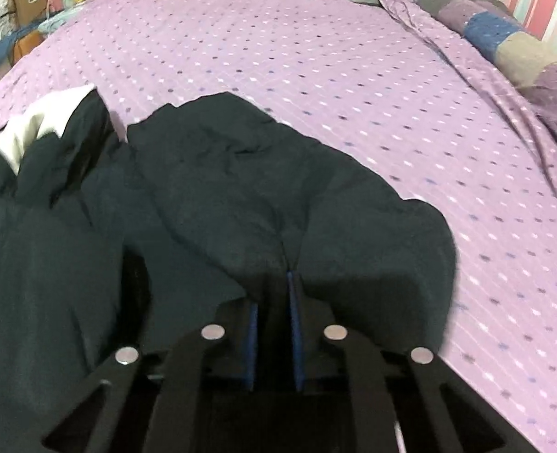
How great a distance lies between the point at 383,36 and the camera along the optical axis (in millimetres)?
583

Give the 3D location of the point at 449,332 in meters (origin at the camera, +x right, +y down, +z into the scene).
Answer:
(0.157, 0.101, 0.214)

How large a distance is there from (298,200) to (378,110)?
281 millimetres

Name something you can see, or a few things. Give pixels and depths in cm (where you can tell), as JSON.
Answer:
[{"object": "patchwork quilt", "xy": [547, 59]}, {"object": "jacket", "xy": [226, 188], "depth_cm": 18.7}]

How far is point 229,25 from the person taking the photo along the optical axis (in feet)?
1.736

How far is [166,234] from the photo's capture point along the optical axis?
175 millimetres

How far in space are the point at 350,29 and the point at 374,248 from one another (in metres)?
0.680

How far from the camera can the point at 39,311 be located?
0.133m

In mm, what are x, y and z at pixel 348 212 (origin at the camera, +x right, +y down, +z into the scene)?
(44, -8, 175)

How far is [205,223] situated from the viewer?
0.166m

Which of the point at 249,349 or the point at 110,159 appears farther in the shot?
the point at 110,159

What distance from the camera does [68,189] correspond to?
0.216 meters

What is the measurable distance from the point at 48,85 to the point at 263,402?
2.176 feet

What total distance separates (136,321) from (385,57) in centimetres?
62.8

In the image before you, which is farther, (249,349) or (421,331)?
(421,331)

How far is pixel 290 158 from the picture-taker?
21.7cm

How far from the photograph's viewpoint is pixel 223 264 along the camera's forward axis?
148mm

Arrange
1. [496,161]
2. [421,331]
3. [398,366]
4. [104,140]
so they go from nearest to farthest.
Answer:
[398,366] → [421,331] → [104,140] → [496,161]
